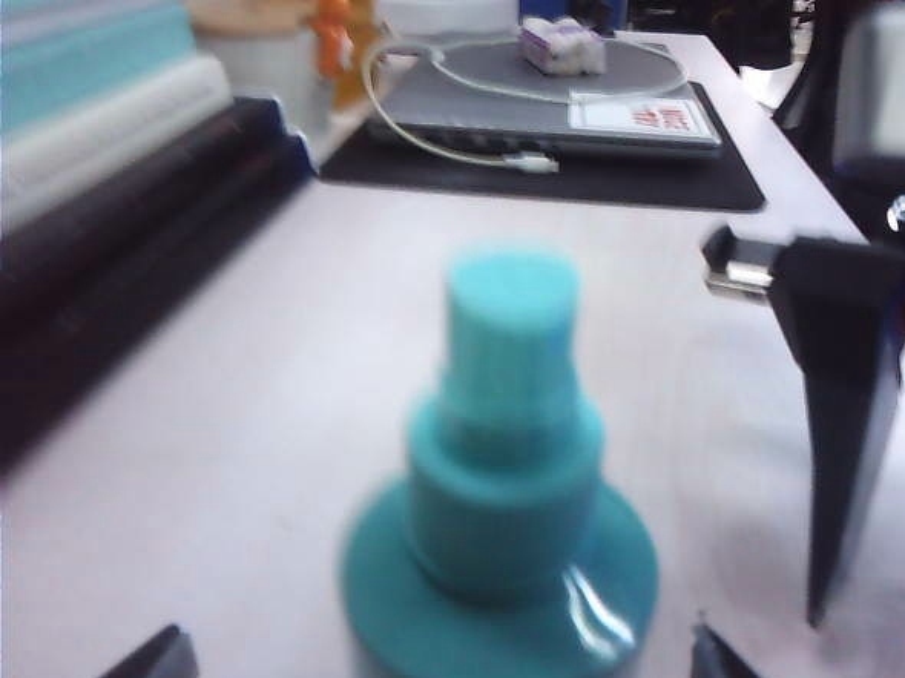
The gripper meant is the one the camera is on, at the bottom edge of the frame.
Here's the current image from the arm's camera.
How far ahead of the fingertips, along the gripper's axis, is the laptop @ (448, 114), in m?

About 0.416 meters

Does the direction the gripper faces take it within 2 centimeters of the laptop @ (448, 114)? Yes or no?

No

